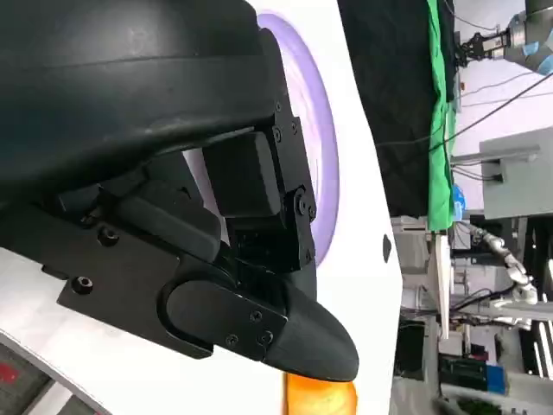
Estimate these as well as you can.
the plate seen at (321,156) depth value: 333 mm.
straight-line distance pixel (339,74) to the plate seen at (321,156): 163 mm.
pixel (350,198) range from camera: 446 mm.
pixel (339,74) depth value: 436 mm.
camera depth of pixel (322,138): 333 mm.
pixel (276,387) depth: 248 mm.
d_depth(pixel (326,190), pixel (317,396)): 57 mm.
